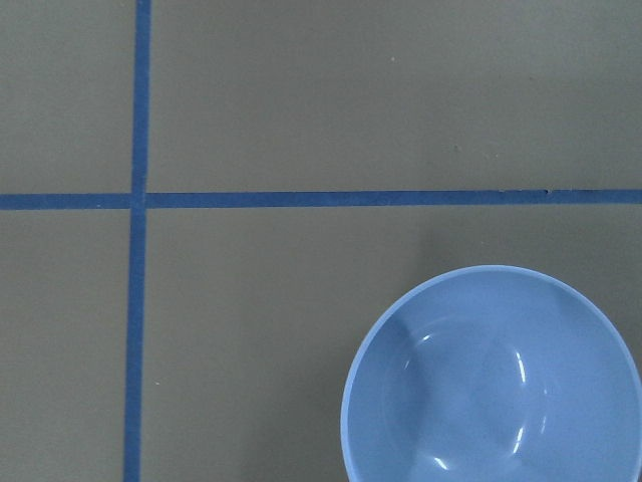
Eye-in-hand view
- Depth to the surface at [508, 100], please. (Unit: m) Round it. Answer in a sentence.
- I'd say 0.30 m.
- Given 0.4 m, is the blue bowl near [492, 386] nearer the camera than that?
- Yes
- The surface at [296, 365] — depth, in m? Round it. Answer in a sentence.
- It's about 0.28 m away.
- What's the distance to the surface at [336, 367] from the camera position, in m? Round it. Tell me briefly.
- About 0.28 m from the camera.
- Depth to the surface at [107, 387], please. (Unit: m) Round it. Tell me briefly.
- About 0.28 m from the camera.
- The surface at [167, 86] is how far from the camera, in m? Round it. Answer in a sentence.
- It's about 0.29 m away.
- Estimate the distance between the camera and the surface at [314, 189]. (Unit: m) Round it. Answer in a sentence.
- It's about 0.29 m away.
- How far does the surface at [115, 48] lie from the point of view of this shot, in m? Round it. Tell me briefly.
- About 0.29 m.
